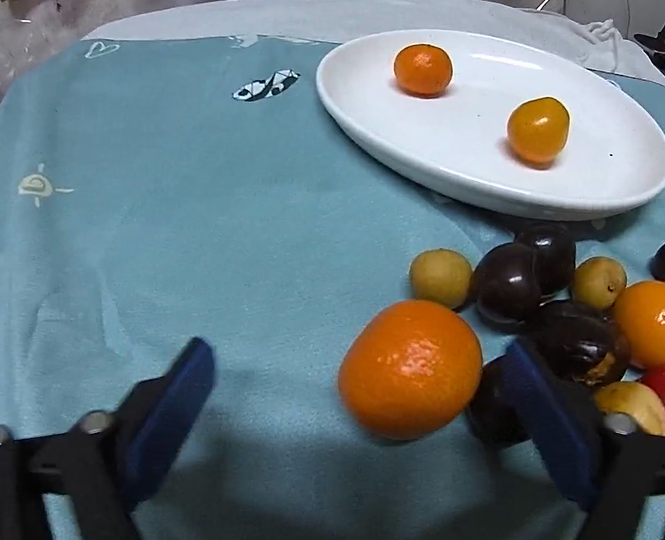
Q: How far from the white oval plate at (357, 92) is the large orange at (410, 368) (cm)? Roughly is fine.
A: 22 cm
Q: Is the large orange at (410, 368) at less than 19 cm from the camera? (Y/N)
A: Y
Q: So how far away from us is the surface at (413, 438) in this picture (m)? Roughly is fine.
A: 0.11 m
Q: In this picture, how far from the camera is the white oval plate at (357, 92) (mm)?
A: 260 mm
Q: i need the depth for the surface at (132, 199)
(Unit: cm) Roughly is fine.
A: 20 cm
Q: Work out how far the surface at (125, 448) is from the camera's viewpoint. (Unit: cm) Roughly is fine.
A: 7 cm
